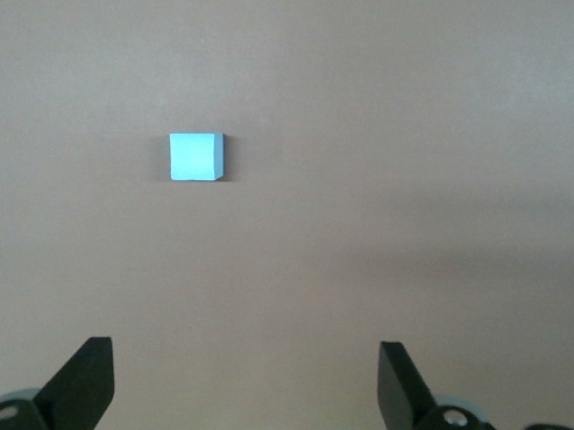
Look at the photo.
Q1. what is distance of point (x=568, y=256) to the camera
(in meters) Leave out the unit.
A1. 0.63

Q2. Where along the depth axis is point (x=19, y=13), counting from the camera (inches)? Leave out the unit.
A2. 24

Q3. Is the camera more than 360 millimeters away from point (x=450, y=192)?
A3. yes

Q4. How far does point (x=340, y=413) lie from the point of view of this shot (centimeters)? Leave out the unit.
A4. 69

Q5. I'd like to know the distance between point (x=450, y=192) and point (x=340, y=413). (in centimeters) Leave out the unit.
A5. 37

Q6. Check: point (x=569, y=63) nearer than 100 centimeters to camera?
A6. yes

